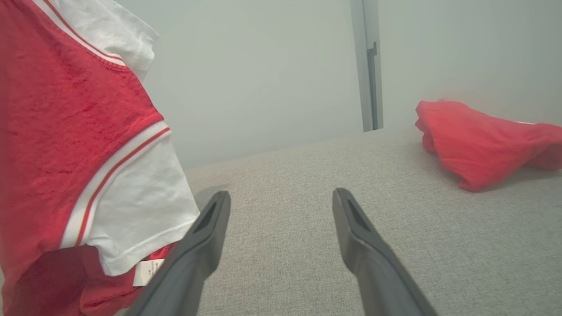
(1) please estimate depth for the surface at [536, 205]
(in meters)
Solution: Approximately 0.247 m
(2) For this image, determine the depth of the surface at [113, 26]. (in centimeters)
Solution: Approximately 27.1 cm
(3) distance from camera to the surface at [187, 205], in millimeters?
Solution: Approximately 295 mm
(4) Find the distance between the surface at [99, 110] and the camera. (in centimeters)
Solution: Approximately 24.2 cm
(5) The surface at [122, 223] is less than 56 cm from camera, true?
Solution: Yes
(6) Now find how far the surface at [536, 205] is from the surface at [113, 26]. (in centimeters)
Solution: Approximately 47.0 cm
